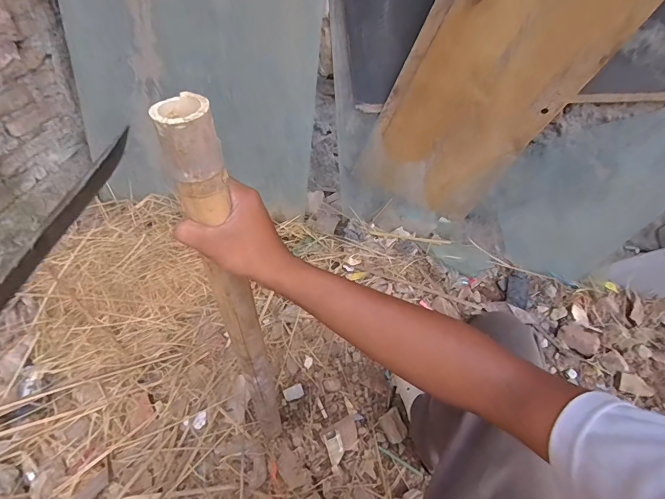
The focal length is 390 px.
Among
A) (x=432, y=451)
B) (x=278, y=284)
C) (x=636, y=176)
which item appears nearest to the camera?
(x=278, y=284)

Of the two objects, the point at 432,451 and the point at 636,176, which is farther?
the point at 636,176

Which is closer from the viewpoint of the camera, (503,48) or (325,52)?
(503,48)

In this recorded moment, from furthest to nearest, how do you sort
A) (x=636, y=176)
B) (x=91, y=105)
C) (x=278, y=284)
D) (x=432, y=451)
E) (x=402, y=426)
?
1. (x=91, y=105)
2. (x=636, y=176)
3. (x=402, y=426)
4. (x=432, y=451)
5. (x=278, y=284)

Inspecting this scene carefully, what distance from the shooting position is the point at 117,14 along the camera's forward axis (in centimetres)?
103.6

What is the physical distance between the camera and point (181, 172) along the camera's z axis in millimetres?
324

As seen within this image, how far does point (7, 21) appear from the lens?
1.073 meters

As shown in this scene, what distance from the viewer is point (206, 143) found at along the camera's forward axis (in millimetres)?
315

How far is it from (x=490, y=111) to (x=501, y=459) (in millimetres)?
840

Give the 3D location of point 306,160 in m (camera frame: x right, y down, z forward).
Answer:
(-0.070, -0.258, 1.152)

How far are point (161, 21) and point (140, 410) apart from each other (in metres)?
0.949

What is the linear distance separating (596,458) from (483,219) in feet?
3.277

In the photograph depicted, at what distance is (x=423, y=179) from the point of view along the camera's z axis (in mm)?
1149

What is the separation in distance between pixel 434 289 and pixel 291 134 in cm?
59.3

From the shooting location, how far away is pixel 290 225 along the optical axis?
1.228m

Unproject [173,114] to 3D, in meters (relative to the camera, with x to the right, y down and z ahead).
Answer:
(-0.123, -0.106, 0.318)

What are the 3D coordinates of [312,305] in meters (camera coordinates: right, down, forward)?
(-0.018, 0.054, 0.375)

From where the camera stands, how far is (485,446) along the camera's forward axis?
0.468 m

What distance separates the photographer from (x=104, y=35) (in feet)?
3.471

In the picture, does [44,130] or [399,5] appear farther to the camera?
[44,130]

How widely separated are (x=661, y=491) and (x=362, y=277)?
0.900 m

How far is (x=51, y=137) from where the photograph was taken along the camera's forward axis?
123.4cm

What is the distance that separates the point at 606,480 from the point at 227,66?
45.06 inches
